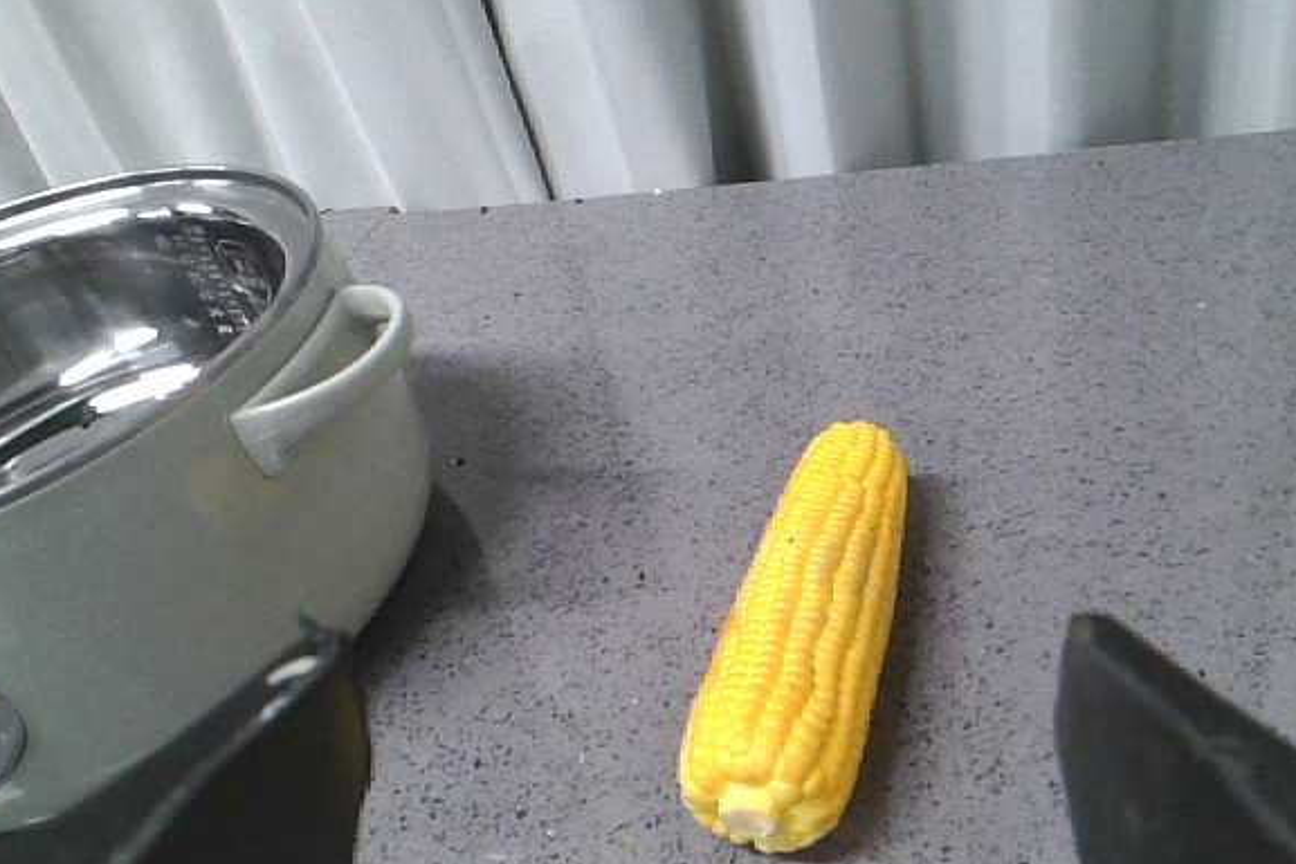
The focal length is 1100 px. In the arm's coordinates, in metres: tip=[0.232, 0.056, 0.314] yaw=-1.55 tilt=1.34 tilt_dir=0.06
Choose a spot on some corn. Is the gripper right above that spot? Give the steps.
Corn: at (776, 734)
Spot straight below the gripper: below the image
Error right in the image ≈ -0.010 m
Error up in the image ≈ 0.112 m
Image right, in the arm's axes = (cos(yaw), sin(yaw)) = (cos(-1.55), sin(-1.55)) = (0.021, -1.000)
Image up, in the arm's axes = (-sin(yaw), cos(yaw)) = (1.000, 0.021)
Move = error right × image right + error up × image up = -0.010 × (0.021, -1.000) + 0.112 × (1.000, 0.021) = (0.112, 0.012) m
Goal = tip + move = (0.232, 0.056) + (0.112, 0.012) = (0.344, 0.068) m
Length of the move = √(0.112² + 0.012²) = 0.113 m
Lined up (within 0.02 m)? 0.113 ≥ 0.02, so no
